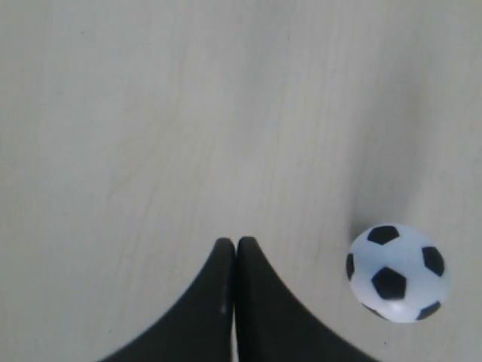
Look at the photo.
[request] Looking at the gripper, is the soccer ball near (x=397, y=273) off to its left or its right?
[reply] right
